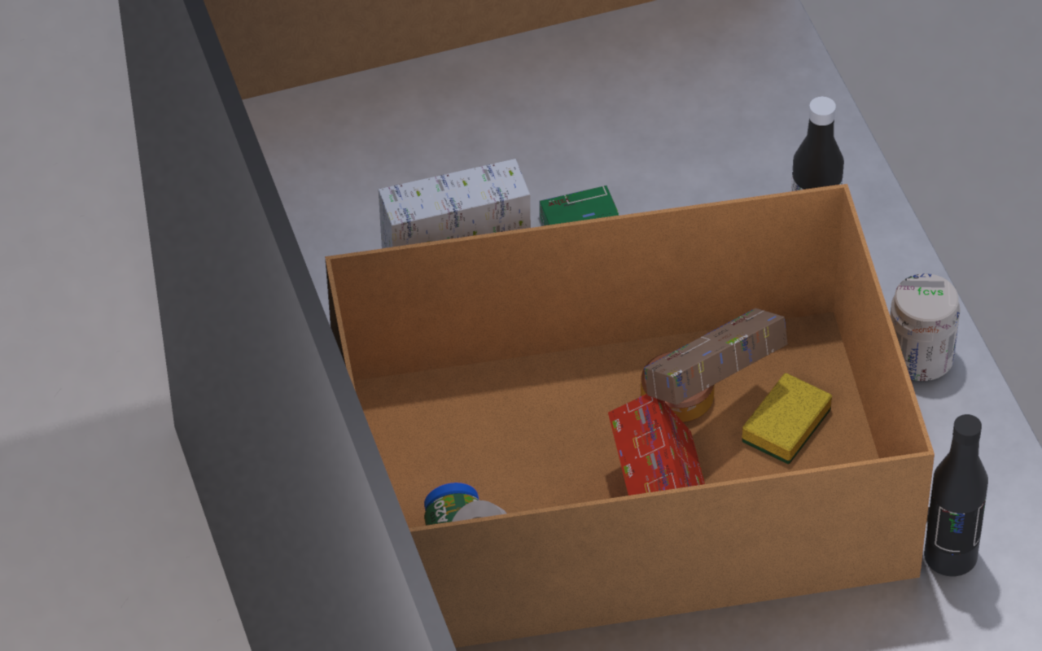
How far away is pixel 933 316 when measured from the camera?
4.166 m

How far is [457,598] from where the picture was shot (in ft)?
12.925

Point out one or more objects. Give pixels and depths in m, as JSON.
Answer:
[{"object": "jar", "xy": [926, 324], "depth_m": 4.168}, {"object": "bottle", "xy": [957, 503], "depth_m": 3.963}]

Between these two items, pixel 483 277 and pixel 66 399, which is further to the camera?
pixel 66 399

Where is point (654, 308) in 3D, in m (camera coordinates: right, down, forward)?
(0.156, -0.020, 4.250)

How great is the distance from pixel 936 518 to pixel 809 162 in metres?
0.493

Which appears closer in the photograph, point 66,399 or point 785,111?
point 785,111

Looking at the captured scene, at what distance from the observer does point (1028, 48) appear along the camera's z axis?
5.468 metres

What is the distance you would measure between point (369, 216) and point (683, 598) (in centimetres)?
69.7

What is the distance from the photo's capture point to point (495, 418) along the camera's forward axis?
421.4 cm

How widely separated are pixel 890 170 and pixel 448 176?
0.601 meters

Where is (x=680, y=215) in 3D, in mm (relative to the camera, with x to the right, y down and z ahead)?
(180, -125, 4135)

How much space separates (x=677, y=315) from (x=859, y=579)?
1.360 ft

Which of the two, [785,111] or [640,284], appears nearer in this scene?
[640,284]

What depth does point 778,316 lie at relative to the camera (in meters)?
4.148

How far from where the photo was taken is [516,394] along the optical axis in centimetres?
423.7

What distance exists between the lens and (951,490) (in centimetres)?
395.6

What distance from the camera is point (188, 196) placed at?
4198 millimetres
